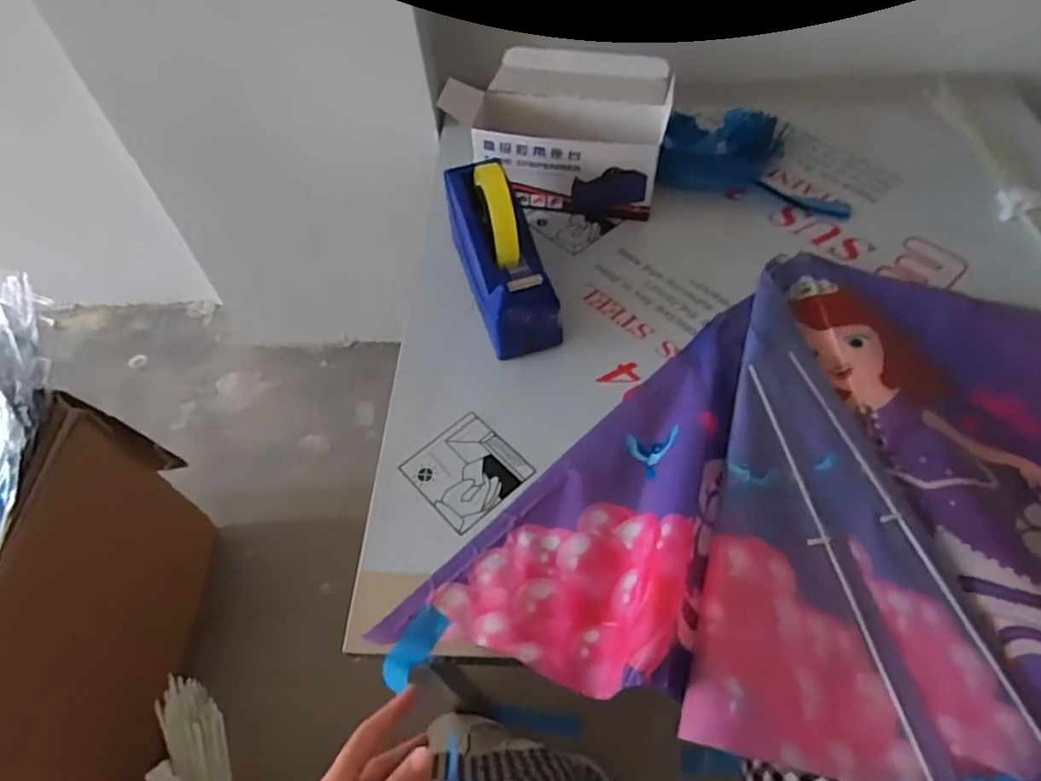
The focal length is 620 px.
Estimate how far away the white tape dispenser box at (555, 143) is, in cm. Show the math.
Edge pixels: (438, 106), (673, 106)
Actual size ≈ 28.8 cm
Size in the image = 673 - 438 = 235 px
Depth = focal length * actual size / size in the image = 620 * 28.8 / 235 = 76.0 cm
